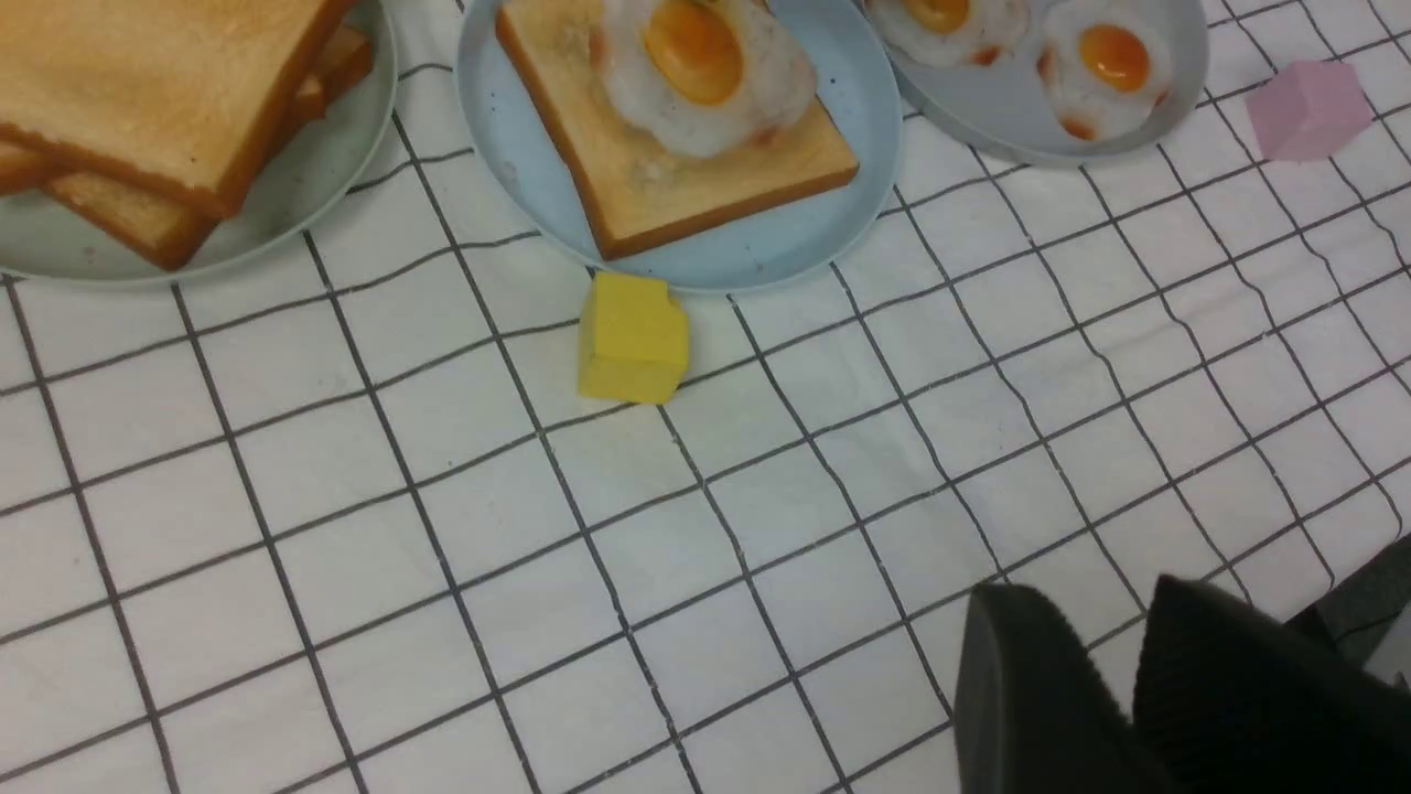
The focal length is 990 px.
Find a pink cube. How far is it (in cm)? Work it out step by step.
Pixel: (1310, 111)
Opposite edges: (1291, 64), (1326, 156)
Apparent size = sqrt((1326 - 1291)**2 + (156 - 64)**2) = 98 px
Physical size ~ 5.3 cm
Distance from the camera = focal length * physical size / apparent size = 990 * 5.3 / 98 = 53.5 cm
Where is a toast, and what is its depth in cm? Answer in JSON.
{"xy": [658, 196], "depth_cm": 39.0}
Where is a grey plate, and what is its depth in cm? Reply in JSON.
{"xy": [56, 249], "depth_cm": 35.0}
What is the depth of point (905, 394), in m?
0.421
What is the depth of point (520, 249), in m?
0.394
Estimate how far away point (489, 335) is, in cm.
38.1
